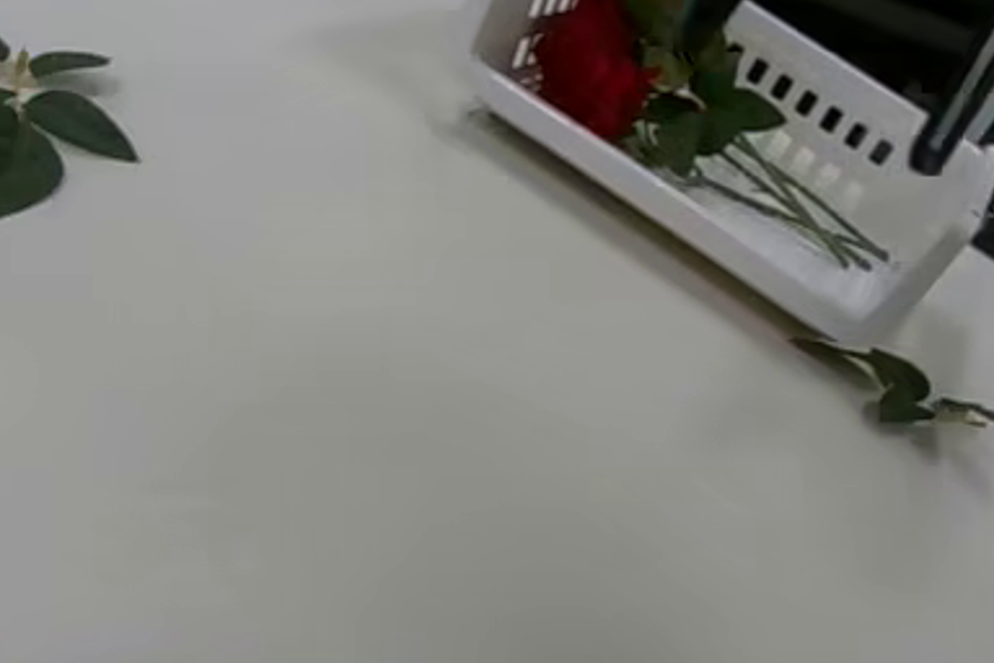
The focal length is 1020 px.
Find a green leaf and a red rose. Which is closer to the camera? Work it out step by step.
Green leaf: pixel (71, 117), depth ≈ 50.9 cm
Red rose: pixel (588, 60), depth ≈ 70.3 cm
Compare the depths: 50.9 < 70.3
Closer to the camera: green leaf
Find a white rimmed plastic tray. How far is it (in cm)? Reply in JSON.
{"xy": [839, 135], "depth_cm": 85.1}
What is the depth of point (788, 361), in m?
0.665
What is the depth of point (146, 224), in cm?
48.6
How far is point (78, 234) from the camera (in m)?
0.461
